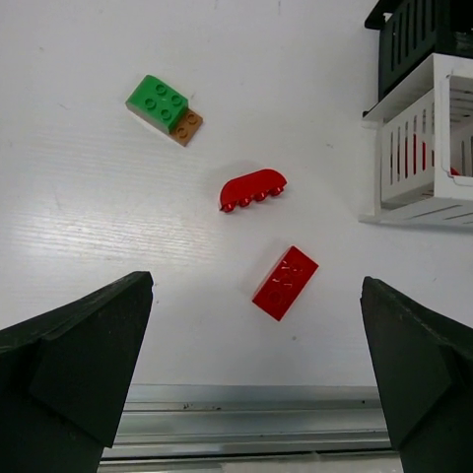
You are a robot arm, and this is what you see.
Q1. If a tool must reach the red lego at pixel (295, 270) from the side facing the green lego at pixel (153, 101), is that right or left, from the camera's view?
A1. left

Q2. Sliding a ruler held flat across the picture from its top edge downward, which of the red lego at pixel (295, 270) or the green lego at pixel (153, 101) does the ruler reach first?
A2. the green lego

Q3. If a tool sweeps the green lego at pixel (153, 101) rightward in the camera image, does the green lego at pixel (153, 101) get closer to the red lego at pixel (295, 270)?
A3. yes

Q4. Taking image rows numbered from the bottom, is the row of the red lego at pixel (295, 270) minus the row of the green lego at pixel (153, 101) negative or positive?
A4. negative

